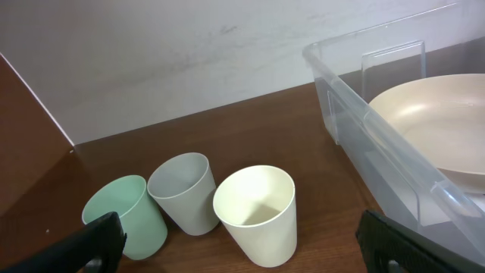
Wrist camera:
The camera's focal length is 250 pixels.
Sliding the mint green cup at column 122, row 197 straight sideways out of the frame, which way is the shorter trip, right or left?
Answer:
left
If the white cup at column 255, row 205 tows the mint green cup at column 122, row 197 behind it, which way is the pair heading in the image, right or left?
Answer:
right
